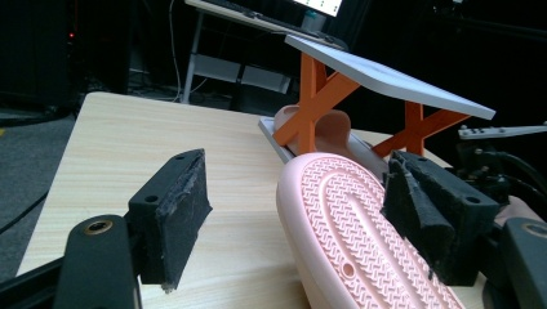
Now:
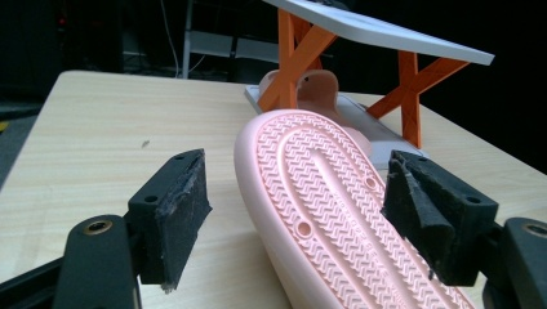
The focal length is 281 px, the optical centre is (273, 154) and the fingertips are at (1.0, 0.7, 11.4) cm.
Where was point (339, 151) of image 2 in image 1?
[371, 196]
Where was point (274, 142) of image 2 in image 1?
[315, 185]
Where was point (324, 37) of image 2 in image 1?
[348, 86]
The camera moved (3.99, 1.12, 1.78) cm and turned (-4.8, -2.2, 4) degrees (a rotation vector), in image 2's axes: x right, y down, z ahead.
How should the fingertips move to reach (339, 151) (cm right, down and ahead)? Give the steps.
Match in image 1: (371, 196)
Lens distortion: small
Without the rotation = (371, 196) rotated by (4.8, 2.2, -4) degrees = (384, 165)
Disparity in x = 384 - 339 = 45 px
Pixels from centre = 384 - 273 = 111 px
Depth = (focal length * move right - pixels from centre * move ahead) / disparity = (281 * 3.99 - 111 * 1.78) / 45 = (1121.19 - 197.58) / 45 = 923.61 / 45 = 20.5 cm
Right of the camera = (x - centre x) * depth / focal length = (339 - 273) * 20.5 / 281 = 4.8 cm
Down from the camera = (y - centre y) * depth / focal length = (151 - 154) * 20.5 / 281 = -0.2 cm
Offset = (right, down, depth) - fingertips = (4.8, -0.2, 20.5) - (1.0, 0.7, 11.4) = (3.8, -0.9, 9.1) cm
Between the fingers? no
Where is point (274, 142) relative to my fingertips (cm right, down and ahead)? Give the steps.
Match in image 1: (315, 185)
Lens distortion: small
Without the rotation = (315, 185) rotated by (4.8, 2.2, -4) degrees = (327, 158)
Disparity in x = 327 - 274 = 53 px
Pixels from centre = 327 - 273 = 54 px
Depth = (focal length * move right - pixels from centre * move ahead) / disparity = (281 * 3.99 - 54 * 1.78) / 53 = (1121.19 - 96.12) / 53 = 1025.07 / 53 = 19.3 cm
Right of the camera = (x - centre x) * depth / focal length = (274 - 273) * 19.3 / 281 = 0.1 cm
Down from the camera = (y - centre y) * depth / focal length = (142 - 154) * 19.3 / 281 = -0.8 cm
Offset = (right, down, depth) - fingertips = (0.1, -0.8, 19.3) - (1.0, 0.7, 11.4) = (-0.9, -1.5, 7.9) cm
Between the fingers? no
